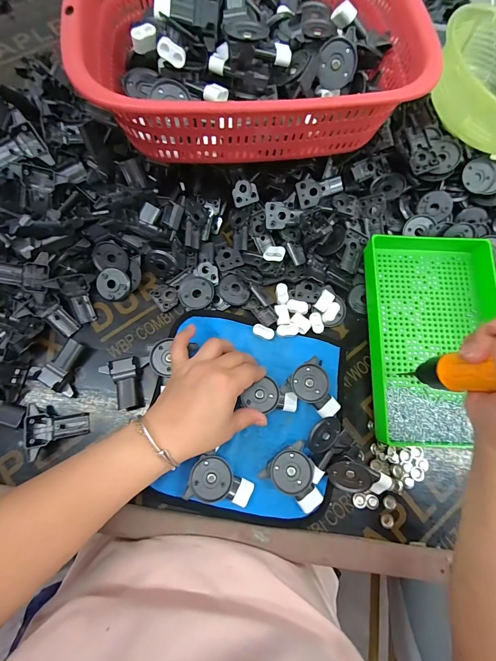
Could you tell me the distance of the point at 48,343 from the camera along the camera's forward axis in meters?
0.373

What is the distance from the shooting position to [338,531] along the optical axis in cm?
33.2

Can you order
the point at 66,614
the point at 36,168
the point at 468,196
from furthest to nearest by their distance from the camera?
the point at 468,196
the point at 36,168
the point at 66,614

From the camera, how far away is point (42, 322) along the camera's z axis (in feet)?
1.205

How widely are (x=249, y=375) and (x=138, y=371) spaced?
0.139 meters

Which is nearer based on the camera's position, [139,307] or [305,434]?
[305,434]

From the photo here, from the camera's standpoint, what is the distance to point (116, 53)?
347mm

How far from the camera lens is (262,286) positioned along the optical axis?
397 mm

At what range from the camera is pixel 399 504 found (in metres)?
0.344

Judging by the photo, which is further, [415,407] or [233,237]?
[233,237]

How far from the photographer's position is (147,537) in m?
0.317

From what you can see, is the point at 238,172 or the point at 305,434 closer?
the point at 305,434

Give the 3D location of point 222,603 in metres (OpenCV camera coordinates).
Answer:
(-0.020, 0.220, 0.252)

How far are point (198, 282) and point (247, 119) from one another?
0.185 m

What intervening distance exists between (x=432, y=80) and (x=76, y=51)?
1.058 ft

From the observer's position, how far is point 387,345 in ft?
1.235

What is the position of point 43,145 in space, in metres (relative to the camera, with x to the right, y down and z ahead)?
(-0.232, -0.210, 0.354)

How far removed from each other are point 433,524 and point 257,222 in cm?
40.7

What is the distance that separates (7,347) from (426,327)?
49.2 cm

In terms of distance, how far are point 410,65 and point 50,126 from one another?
0.396m

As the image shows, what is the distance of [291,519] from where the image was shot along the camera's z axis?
32.5cm

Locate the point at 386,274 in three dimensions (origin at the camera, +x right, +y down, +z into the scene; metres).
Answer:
(0.177, -0.072, 0.398)

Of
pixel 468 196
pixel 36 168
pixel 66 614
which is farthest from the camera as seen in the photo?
pixel 468 196
